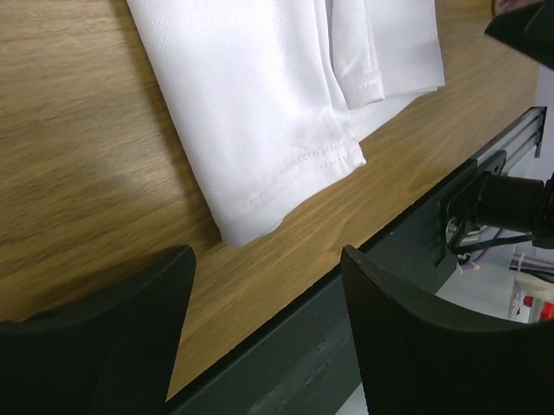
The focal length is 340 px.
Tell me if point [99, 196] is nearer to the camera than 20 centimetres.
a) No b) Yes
b)
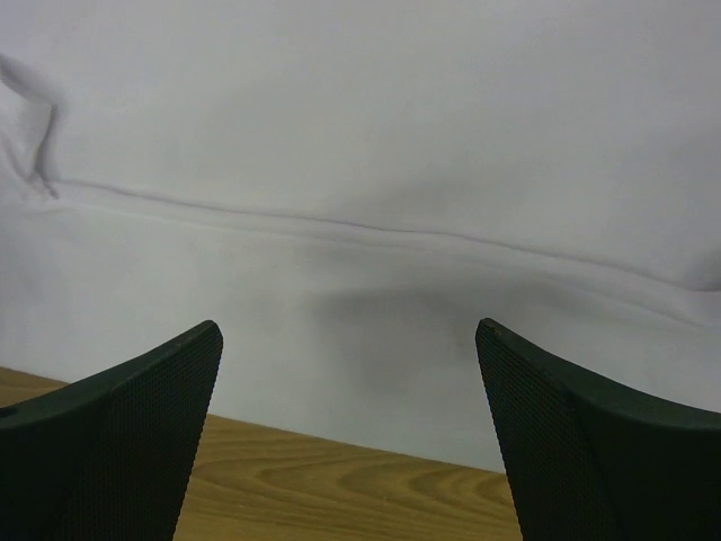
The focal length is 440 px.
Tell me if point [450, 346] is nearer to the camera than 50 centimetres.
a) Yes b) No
a)
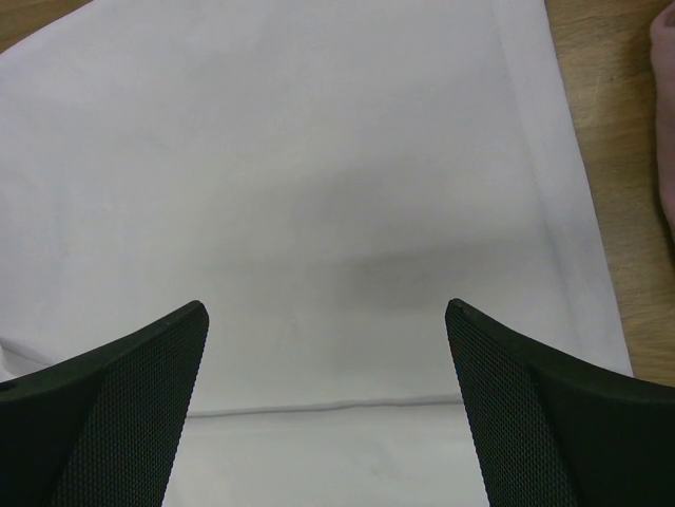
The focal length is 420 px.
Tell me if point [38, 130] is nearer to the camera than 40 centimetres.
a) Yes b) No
a)
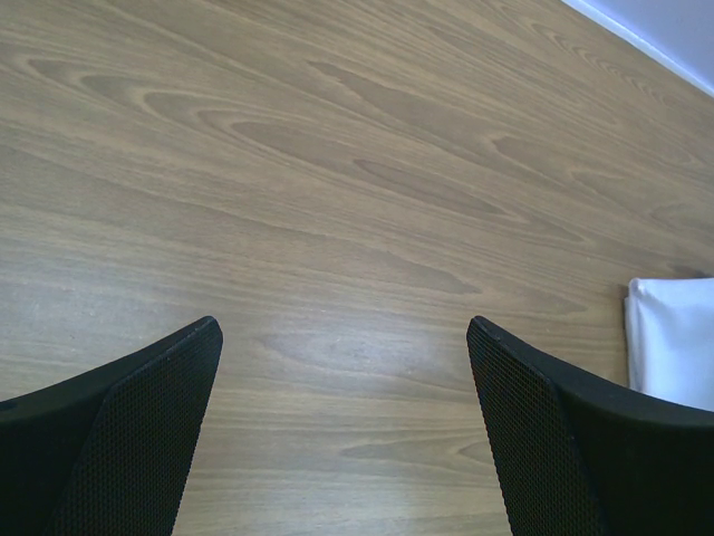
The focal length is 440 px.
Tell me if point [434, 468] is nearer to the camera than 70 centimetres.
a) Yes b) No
a)
